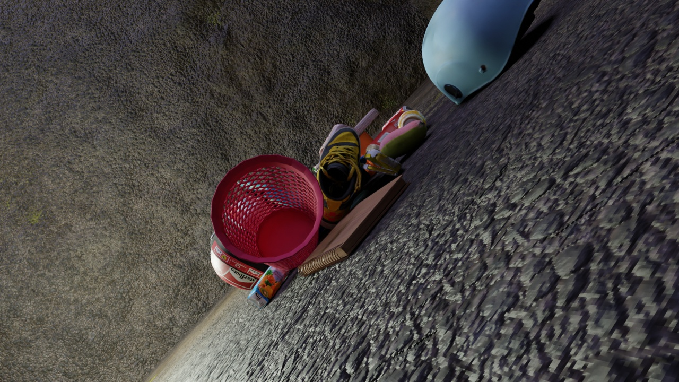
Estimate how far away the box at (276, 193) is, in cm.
112.1
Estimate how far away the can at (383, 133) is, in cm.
120.7
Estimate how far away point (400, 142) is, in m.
0.98
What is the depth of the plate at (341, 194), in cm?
113.5
